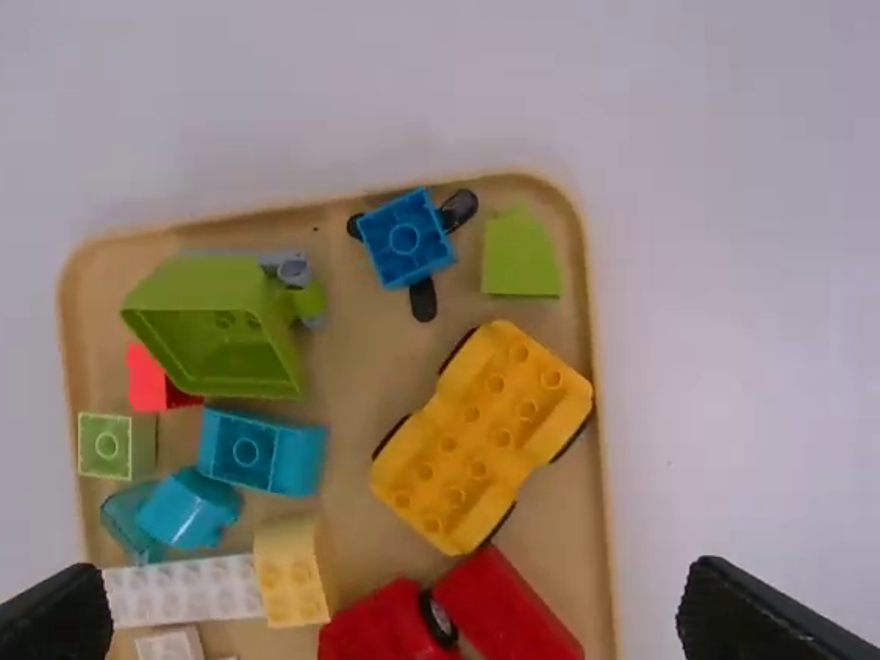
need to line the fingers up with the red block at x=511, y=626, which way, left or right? Right
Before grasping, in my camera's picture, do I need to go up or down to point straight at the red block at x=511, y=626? Down
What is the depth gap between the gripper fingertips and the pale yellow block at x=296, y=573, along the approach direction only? 143 millimeters
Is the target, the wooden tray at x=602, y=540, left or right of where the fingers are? Right
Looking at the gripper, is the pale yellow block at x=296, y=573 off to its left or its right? Left
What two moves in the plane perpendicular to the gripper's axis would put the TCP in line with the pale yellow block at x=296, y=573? Left by 46 millimeters; down by 135 millimeters
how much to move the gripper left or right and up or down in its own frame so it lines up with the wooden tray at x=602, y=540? Right by 92 millimeters; down by 111 millimeters
